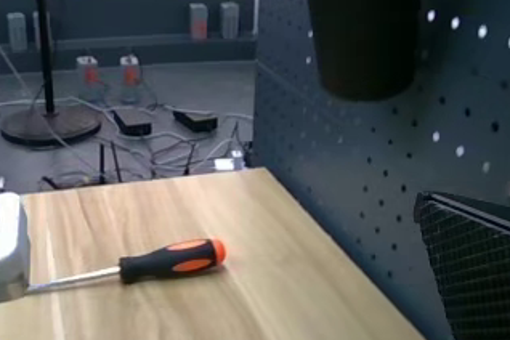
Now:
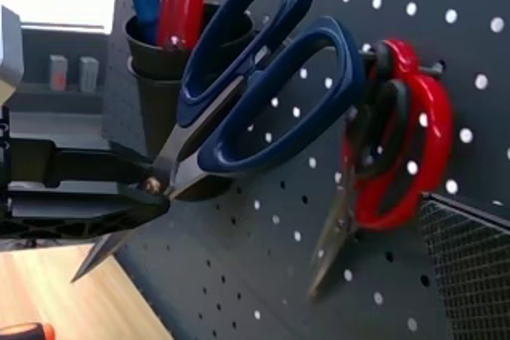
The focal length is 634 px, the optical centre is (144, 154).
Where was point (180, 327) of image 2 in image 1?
[354, 245]
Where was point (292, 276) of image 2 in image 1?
[489, 173]
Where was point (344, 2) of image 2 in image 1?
out of view
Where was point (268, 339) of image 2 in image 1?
hidden
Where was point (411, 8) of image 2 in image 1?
out of view
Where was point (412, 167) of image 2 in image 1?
out of view
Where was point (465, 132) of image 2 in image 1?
out of view
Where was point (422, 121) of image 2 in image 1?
out of view
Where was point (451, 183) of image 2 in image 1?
out of view
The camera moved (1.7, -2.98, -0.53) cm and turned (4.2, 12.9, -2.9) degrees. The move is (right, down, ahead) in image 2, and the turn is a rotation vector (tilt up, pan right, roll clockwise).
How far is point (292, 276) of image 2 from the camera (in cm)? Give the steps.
Match in image 1: (489, 173)
Lens distortion: small
With the camera's turn undone = (489, 173) rotated by (-4.2, -12.9, 2.9) degrees = (321, 229)
Parallax in y = 229 − 276 = -47 px
Pixels from centre = 229 − 154 = 75 px
Depth = (focal length × move down − pixels from centre × move ahead) ÷ parallax = (634 × (-2.98) − 75 × (-0.53)) ÷ (-47) = (-1889.32 − (-39.75)) ÷ (-47) = -1849.57 ÷ (-47) = 39.4 cm
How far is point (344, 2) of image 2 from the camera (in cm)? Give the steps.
Match in image 1: out of view, so can't triangulate
Estimated depth ≈ 32.7 cm
